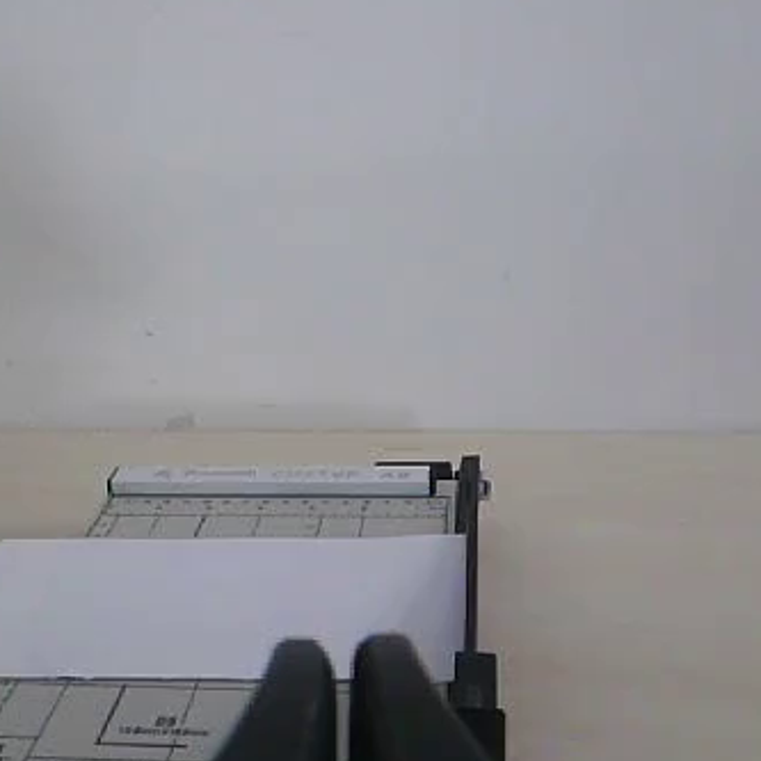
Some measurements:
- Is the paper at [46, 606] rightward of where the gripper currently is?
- no
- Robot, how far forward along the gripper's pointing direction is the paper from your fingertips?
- The gripper's remaining advance to be level with the paper is 32.1 centimetres.
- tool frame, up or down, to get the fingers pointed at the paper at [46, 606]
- For pointing at the paper at [46, 606], the required vertical shift in the gripper frame is down.
